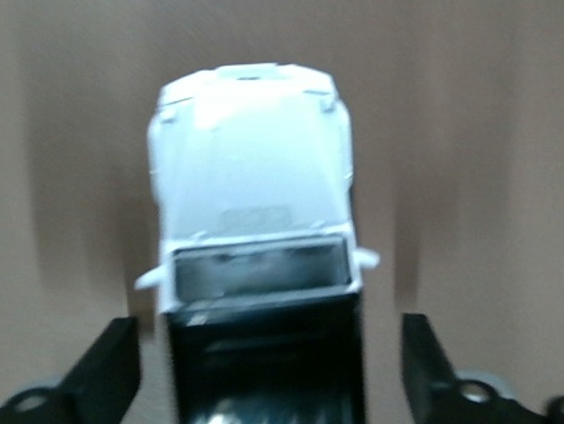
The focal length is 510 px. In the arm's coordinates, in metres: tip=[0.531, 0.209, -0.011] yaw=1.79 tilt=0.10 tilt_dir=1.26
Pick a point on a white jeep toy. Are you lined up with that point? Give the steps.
White jeep toy: pixel (255, 213)
Spot straight below the gripper: (272, 331)
Gap right in the picture: about -0.003 m
Gap up in the picture: about 0.050 m
Picture right, in the arm's axes = (cos(yaw), sin(yaw)) = (cos(1.79), sin(1.79)) = (-0.217, 0.976)
Picture up, in the arm's axes = (-sin(yaw), cos(yaw)) = (-0.976, -0.217)
Move = gap right * picture right + gap up * picture up = -0.003 * (-0.217, 0.976) + 0.050 * (-0.976, -0.217) = (-0.048, -0.014) m
Target = tip + move = (0.531, 0.209) + (-0.048, -0.014) = (0.483, 0.195) m
Length of the move = sqrt((-0.048)^2 + (-0.014)^2) = 0.050 m
Lined up (within 0.02 m)? 0.050 >= 0.02, so no
